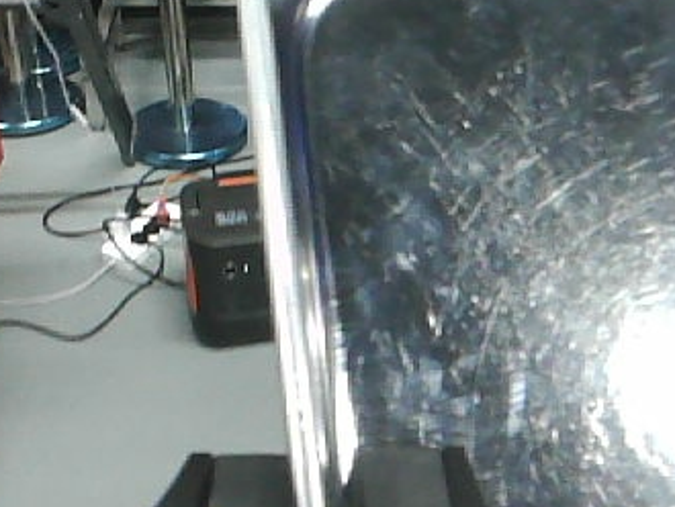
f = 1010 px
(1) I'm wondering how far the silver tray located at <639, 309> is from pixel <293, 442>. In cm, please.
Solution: around 9.1cm
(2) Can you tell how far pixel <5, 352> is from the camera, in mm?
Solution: around 1872mm
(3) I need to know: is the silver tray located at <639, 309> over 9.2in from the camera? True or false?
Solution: false
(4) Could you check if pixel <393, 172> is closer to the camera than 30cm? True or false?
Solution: true
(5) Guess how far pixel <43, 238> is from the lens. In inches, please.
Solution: around 87.4in
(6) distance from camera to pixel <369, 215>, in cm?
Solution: around 17.5cm
